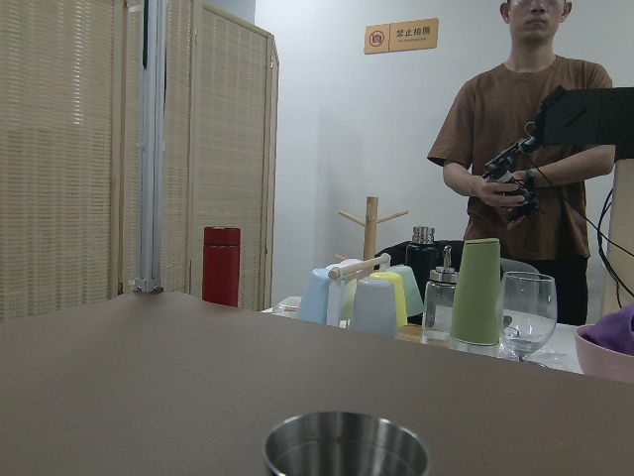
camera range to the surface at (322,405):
41 centimeters
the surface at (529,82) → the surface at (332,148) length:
140 centimeters
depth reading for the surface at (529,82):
143 centimeters
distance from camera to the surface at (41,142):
109 centimeters
